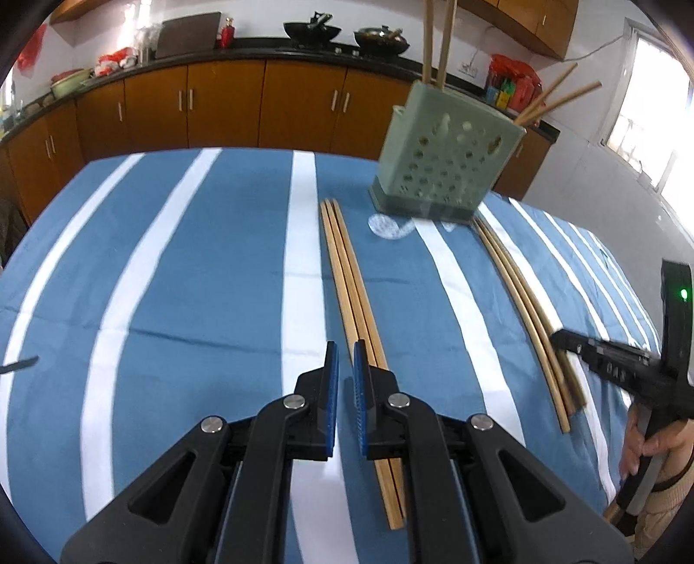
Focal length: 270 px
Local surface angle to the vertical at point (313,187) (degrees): 90°
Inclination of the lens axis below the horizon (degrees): 47°
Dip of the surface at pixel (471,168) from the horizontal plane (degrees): 87°
